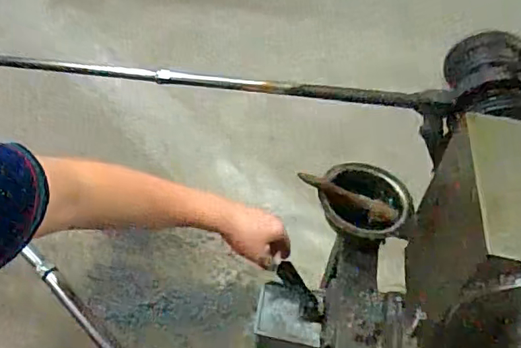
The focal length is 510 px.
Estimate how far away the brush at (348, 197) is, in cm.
73.5
